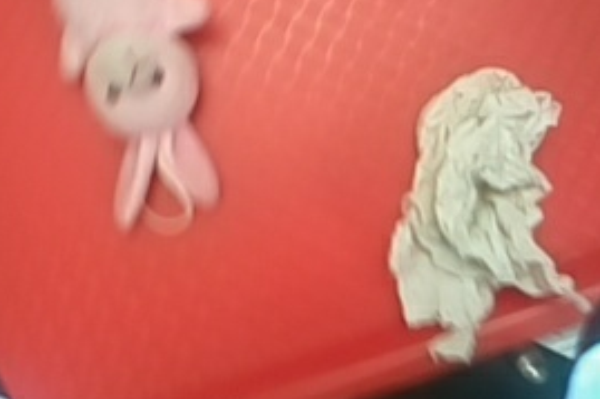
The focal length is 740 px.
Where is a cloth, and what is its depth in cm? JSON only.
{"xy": [462, 244], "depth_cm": 23.6}
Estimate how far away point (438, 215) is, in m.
0.24
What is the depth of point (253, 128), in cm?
27.3
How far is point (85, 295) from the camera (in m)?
0.28
